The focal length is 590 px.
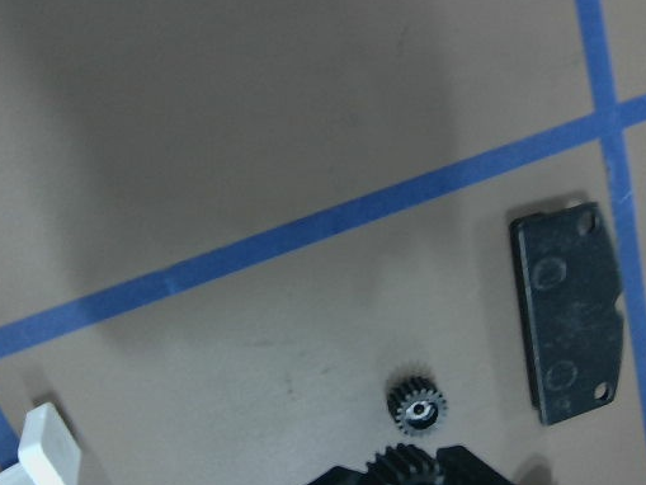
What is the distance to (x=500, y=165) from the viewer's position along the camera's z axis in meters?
0.21

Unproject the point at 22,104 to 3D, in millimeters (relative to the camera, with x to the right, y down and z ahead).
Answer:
(-88, -40, 177)

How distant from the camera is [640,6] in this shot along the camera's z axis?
0.687 ft

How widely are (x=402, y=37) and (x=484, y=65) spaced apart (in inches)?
1.22

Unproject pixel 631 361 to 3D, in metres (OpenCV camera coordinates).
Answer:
(0.134, 0.052, 0.249)

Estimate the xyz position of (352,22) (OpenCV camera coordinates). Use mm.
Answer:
(9, -71, 191)

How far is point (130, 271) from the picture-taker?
19.5 cm

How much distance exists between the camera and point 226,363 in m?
0.21

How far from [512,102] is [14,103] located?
0.526ft

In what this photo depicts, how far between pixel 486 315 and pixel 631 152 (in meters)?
0.08

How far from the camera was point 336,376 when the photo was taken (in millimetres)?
221

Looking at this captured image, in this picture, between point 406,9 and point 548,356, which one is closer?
point 406,9

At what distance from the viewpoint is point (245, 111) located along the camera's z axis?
7.50 inches

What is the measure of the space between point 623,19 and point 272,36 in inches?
5.01

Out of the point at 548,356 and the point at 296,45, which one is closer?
the point at 296,45

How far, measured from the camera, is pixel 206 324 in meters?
0.20

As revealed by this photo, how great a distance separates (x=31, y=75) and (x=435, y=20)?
126mm

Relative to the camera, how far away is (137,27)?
7.02 inches

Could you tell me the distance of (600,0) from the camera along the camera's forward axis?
8.11 inches

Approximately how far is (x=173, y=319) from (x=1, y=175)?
0.07 meters
